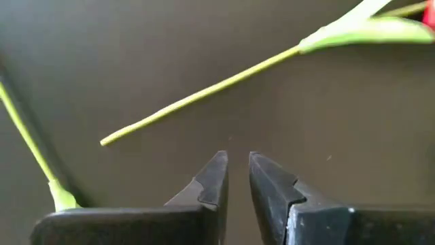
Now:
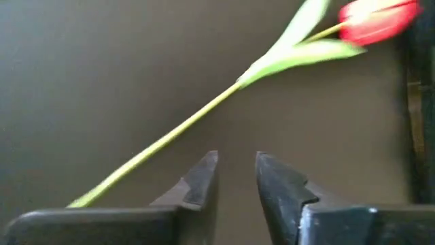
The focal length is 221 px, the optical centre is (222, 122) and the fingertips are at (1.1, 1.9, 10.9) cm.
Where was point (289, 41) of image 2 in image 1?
[364, 13]
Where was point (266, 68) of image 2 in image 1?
[332, 37]
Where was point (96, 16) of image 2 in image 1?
out of view
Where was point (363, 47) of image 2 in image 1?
out of view
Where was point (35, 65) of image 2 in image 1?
out of view
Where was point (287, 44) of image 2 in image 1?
[359, 15]
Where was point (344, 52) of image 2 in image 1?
[419, 36]
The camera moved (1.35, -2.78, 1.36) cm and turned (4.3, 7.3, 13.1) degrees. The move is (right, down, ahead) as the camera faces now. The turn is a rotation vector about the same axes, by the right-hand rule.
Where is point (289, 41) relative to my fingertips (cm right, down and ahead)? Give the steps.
Match in image 1: (364, 13)
Lens distortion: small
With the camera's turn undone = (364, 13) rotated by (-4.3, -7.3, -13.1) degrees = (300, 15)
Shift in y = 15 − 41 = -26 px
Pixels from centre = 15 − 122 = -107 px
Depth = (focal length × move down − pixels from centre × move ahead) ÷ shift = (221 × (-2.78) − (-107) × 1.36) ÷ (-26) = (-614.38 − (-145.52)) ÷ (-26) = -468.86 ÷ (-26) = 18.0 cm
Right of the camera = (x − centre x) × depth ÷ focal length = (289 − 222) × 18.0 ÷ 221 = 5.5 cm
Down from the camera = (y − centre y) × depth ÷ focal length = (41 − 122) × 18.0 ÷ 221 = -6.6 cm
Offset = (right, down, depth) − fingertips = (5.5, -6.6, 18.0) − (1.1, 1.9, 10.9) = (4.4, -8.5, 7.1) cm
Would closing now pinch that exact spot? no
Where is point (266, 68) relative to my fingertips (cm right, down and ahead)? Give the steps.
Match in image 1: (332, 37)
Lens distortion: small
With the camera's turn undone = (332, 37) rotated by (-4.3, -7.3, -13.1) degrees = (278, 41)
Shift in y = 41 − 68 = -27 px
Pixels from centre = 41 − 122 = -81 px
Depth = (focal length × move down − pixels from centre × move ahead) ÷ shift = (221 × (-2.78) − (-81) × 1.36) ÷ (-27) = (-614.38 − (-110.16)) ÷ (-27) = -504.22 ÷ (-27) = 18.7 cm
Right of the camera = (x − centre x) × depth ÷ focal length = (266 − 222) × 18.7 ÷ 221 = 3.7 cm
Down from the camera = (y − centre y) × depth ÷ focal length = (68 − 122) × 18.7 ÷ 221 = -4.6 cm
Offset = (right, down, depth) − fingertips = (3.7, -4.6, 18.7) − (1.1, 1.9, 10.9) = (2.6, -6.5, 7.8) cm
Would closing now pinch that exact spot? no
